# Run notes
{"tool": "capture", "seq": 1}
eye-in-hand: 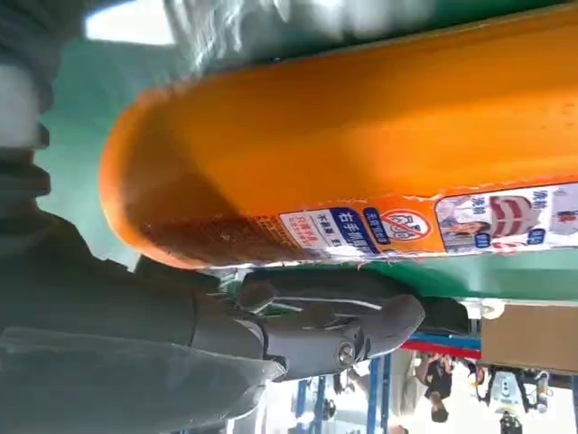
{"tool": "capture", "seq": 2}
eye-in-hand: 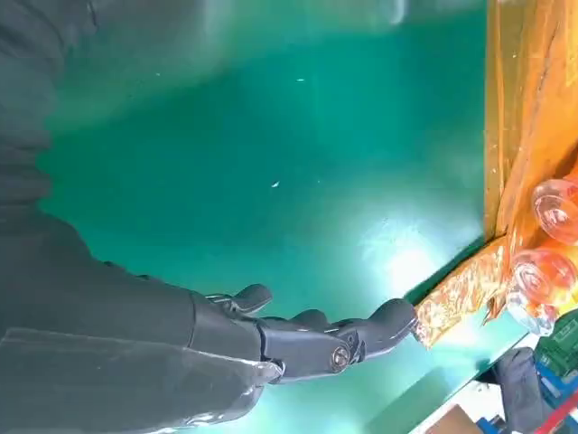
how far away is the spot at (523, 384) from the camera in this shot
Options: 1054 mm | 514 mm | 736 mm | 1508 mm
736 mm
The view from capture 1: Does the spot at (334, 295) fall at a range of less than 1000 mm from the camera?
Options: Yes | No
Yes
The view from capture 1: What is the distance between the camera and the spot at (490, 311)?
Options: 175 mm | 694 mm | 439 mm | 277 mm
694 mm
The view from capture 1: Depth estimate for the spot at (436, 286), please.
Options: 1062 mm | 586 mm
586 mm
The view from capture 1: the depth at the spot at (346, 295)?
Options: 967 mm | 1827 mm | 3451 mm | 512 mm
512 mm
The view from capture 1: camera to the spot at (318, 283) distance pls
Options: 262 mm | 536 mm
536 mm
